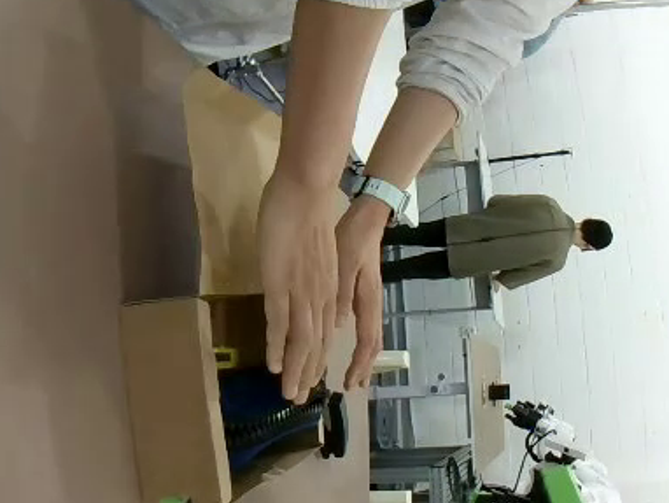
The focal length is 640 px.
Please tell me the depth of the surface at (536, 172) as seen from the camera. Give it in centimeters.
457.5 centimeters

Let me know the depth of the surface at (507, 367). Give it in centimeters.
441.7 centimeters

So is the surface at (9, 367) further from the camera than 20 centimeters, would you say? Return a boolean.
true

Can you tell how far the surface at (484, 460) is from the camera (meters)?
2.651 meters

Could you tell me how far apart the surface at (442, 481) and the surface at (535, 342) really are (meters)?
2.274 meters

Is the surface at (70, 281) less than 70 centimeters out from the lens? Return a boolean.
true

